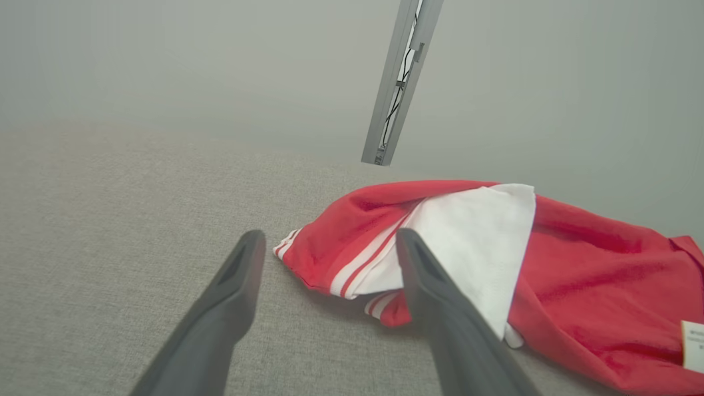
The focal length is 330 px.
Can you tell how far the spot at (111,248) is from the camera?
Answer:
It's 22.2 cm away.
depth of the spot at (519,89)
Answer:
It's 67.2 cm away.
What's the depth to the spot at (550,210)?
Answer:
It's roughly 26.8 cm from the lens.
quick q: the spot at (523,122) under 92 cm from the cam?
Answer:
yes
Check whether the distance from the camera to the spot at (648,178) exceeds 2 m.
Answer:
no
